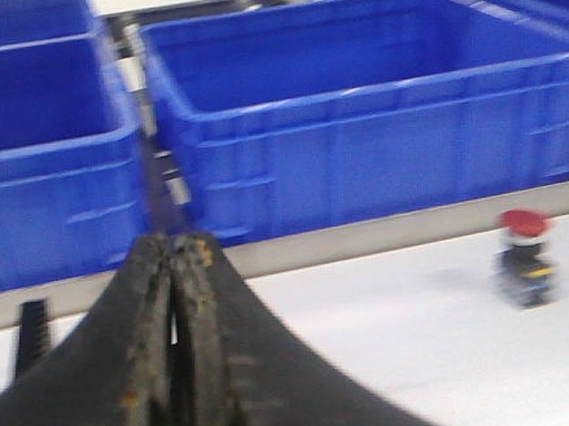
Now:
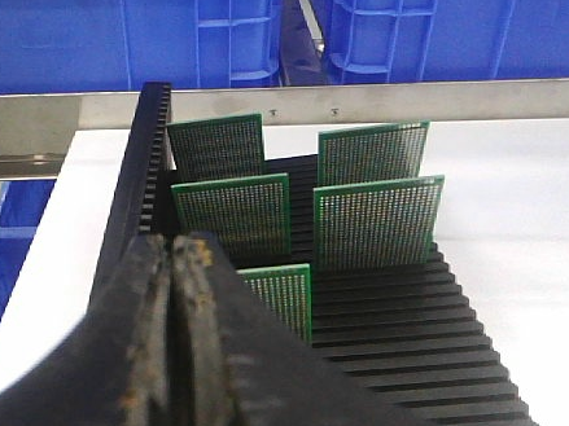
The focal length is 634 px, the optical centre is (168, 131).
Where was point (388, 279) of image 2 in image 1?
out of view
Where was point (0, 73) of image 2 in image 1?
out of view
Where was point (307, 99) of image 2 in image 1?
hidden
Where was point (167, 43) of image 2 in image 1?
[40, 240]
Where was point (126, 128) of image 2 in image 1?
[10, 327]
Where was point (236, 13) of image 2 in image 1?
[101, 204]
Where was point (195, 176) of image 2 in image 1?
hidden
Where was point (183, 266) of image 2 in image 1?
on the gripper
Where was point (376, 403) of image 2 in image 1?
on the gripper
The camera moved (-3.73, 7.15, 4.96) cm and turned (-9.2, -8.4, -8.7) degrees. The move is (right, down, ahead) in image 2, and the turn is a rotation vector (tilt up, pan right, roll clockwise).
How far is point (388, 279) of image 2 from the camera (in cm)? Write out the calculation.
Match in image 1: out of view, so can't triangulate
Estimated depth ≈ 34.3 cm
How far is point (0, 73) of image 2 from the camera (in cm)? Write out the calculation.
Match in image 1: out of view, so can't triangulate
Estimated depth ≈ 59.0 cm
